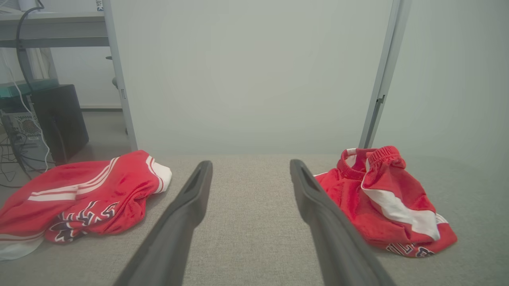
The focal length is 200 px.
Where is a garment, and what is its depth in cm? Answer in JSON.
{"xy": [373, 190], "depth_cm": 23.6}
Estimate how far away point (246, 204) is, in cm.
31.8
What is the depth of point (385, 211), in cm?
23.1
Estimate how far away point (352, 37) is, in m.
0.672
